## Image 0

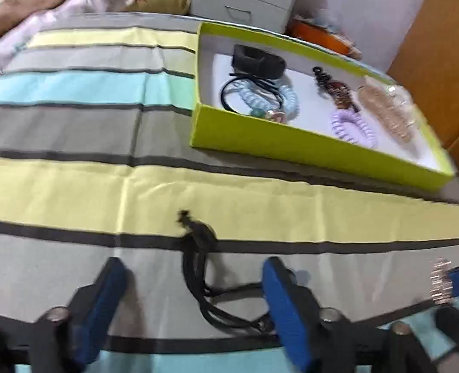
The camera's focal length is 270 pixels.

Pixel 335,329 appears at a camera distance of 70 millimetres.
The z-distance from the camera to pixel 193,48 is 251 millimetres.
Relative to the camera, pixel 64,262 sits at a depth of 107 millimetres.
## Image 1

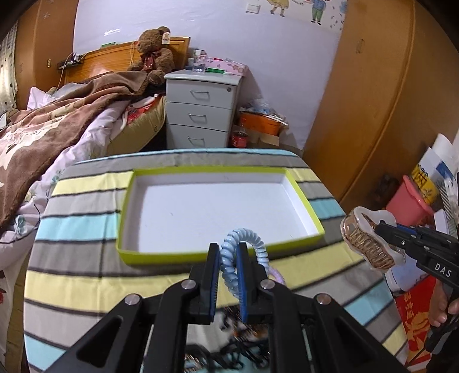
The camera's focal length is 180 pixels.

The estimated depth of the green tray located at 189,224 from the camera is 251 millimetres.
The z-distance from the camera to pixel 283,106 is 1304 millimetres.
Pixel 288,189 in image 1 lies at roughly 336 millimetres from the camera.
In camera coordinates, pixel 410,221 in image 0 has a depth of 196 millimetres.
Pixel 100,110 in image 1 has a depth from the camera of 589 millimetres.
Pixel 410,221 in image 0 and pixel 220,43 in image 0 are 251 millimetres apart.
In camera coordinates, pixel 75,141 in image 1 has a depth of 471 millimetres.
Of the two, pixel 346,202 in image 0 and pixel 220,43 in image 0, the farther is pixel 220,43 in image 0.
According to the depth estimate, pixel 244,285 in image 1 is 76 millimetres from the camera.
